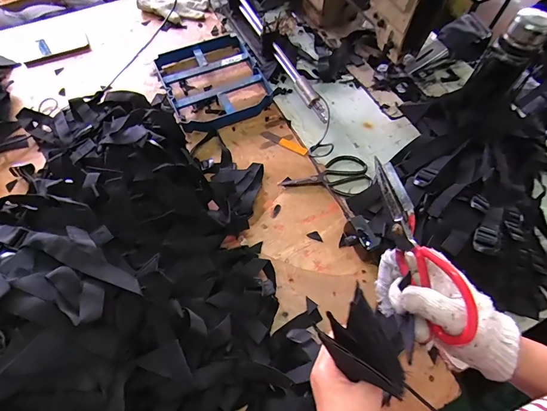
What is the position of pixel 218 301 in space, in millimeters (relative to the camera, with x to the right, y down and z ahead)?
(-83, 145, 504)

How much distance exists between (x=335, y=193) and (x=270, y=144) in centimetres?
18.2

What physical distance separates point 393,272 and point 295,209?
30.4 centimetres

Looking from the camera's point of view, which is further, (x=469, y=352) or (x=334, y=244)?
(x=334, y=244)

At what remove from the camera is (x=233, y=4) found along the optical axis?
2.831ft

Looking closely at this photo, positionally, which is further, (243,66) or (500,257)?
(243,66)

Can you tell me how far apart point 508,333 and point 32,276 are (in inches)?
21.38

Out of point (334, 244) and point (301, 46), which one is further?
point (301, 46)

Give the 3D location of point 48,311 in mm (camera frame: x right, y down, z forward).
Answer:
(-274, 129, 411)

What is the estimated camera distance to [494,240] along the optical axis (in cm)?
53.0

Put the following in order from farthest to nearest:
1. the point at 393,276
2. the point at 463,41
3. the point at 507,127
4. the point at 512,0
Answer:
the point at 512,0 > the point at 463,41 > the point at 507,127 > the point at 393,276

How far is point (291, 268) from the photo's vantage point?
61.7 cm

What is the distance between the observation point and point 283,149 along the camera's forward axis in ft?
2.39

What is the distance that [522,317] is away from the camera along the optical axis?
0.57 metres

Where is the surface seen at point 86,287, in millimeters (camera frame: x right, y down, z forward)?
(-242, 107, 437)

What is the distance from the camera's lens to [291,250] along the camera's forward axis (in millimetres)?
633

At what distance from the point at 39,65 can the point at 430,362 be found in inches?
41.95

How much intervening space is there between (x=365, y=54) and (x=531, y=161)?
44.0 centimetres

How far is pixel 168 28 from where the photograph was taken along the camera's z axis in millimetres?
875

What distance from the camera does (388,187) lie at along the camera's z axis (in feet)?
1.23

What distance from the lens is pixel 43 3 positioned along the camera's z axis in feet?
3.70

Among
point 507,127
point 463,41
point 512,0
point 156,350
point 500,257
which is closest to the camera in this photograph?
point 156,350
